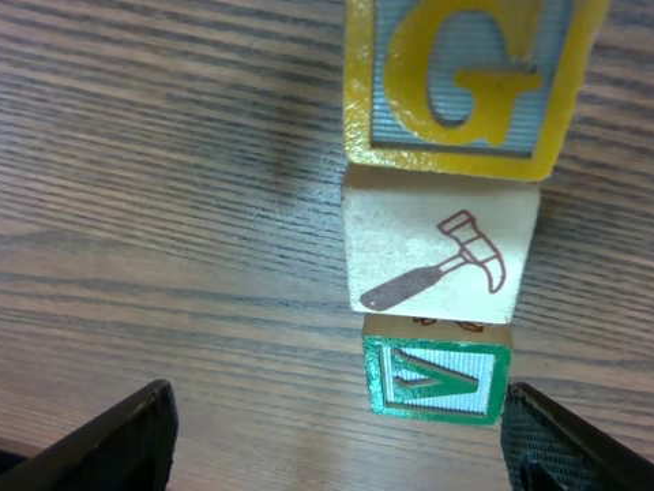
[request] Could you estimate how far point 504,168 is from the camera?
[reply] 6.0 cm.
[request] Could you estimate how far point 258,128 is from the camera?
[reply] 9.9 cm.
[request] Could you estimate how far point 393,240 is from the camera?
[reply] 7.3 cm.
[request] Could you estimate how far point 636,194 is from the camera?
[reply] 8.9 cm.
[request] Could you estimate how far point 557,458 is from the camera?
[reply] 7.1 cm.
[request] Could you estimate how far point 316,423 is from the camera?
[reply] 17.7 cm.
[request] How far would I have to move to get from point 316,423 to point 258,128 in a straight line?
[reply] 12.5 cm.
[request] how far is point 636,194 from point 557,458 in real life
[reply] 5.6 cm.
